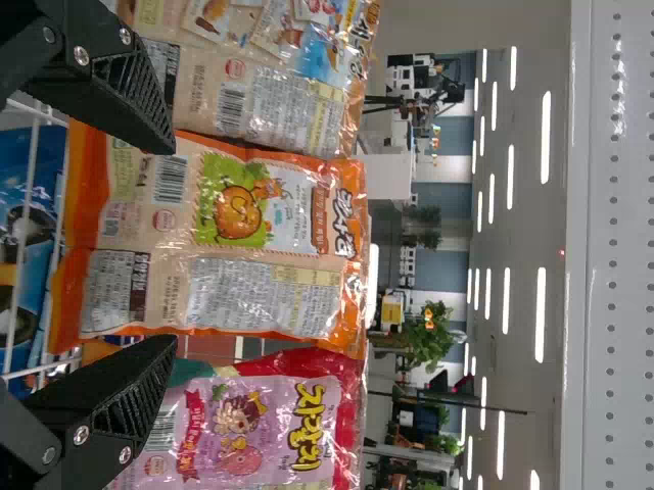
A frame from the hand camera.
Operator: ok so point (280, 317) and point (101, 119), which one is further away from the camera in this shot
Return JSON.
Robot: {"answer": "point (280, 317)"}
Operator: Which object lies further away from the lens, point (228, 149) or point (63, 60)? Return JSON.
Robot: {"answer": "point (228, 149)"}
Operator: Compute the depth of the orange bag near (225, 245) in camera coordinates. Answer in mm. Return JSON.
Robot: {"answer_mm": 286}
Operator: Estimate how far from the lens point (613, 235) is. Answer in mm. Return JSON.
Robot: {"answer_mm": 292}
Operator: Please tell me the depth of point (343, 426) as seen from the camera. Answer in mm. Return JSON.
Robot: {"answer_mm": 334}
Operator: For the log: distance between point (343, 426) and the orange bag near (225, 245) (mm)? Return JSON.
Robot: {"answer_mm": 180}
